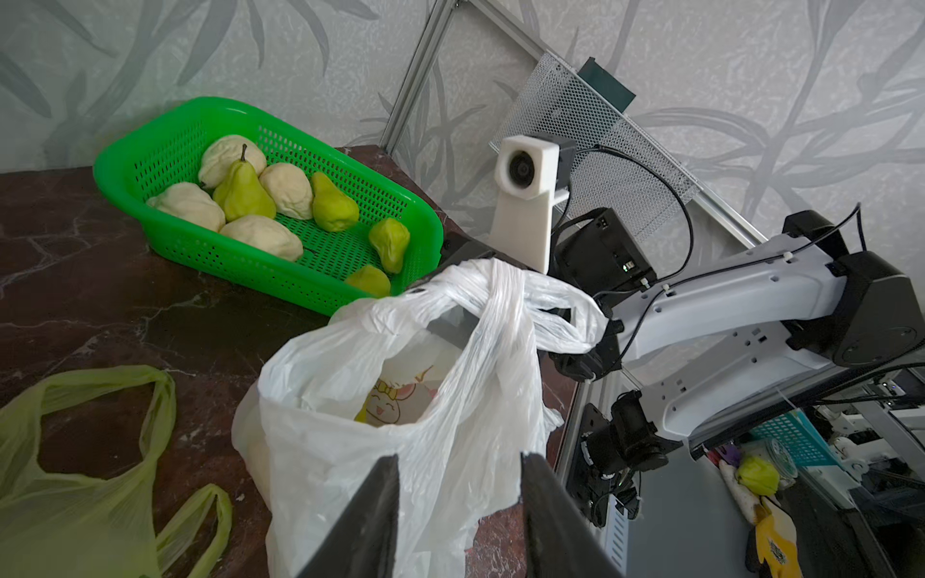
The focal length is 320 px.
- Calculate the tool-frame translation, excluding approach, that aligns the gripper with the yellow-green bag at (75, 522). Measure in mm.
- Left: 232mm; down: 119mm.
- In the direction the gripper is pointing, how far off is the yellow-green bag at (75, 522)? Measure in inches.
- About 2.0in.
